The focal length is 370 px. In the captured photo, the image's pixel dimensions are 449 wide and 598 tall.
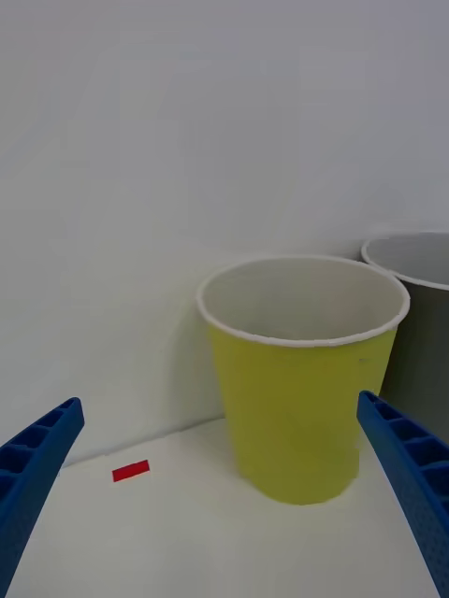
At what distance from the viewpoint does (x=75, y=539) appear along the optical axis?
15.24 inches

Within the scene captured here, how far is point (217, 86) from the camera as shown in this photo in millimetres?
368

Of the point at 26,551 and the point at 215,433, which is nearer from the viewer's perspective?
the point at 26,551

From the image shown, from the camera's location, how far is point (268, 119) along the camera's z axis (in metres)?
0.40

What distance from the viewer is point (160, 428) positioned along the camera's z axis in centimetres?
50.8

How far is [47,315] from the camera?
1.287 ft

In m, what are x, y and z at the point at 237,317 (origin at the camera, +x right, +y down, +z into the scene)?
(0.017, 0.020, 0.457)

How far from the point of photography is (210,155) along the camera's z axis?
1.283 feet

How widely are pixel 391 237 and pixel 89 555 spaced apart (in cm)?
52.7

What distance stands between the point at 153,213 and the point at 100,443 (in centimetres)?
30.9

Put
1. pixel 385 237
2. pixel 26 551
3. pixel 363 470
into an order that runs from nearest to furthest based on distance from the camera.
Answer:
pixel 26 551, pixel 363 470, pixel 385 237

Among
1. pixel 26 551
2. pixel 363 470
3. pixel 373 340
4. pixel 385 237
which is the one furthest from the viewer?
pixel 385 237

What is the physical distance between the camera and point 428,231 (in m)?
0.52

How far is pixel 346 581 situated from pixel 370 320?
25.2cm

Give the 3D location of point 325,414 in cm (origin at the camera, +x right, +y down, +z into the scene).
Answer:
(9.4, 10.4, 33.7)

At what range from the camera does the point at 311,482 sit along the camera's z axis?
0.39 meters

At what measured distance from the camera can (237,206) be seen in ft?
1.39

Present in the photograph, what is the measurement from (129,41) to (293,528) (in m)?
0.50

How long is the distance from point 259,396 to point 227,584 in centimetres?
18.0

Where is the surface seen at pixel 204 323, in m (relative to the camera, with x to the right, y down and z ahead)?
(-0.024, 0.029, 0.467)

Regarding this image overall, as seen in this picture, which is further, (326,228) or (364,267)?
(326,228)

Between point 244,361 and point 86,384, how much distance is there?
8.84 inches
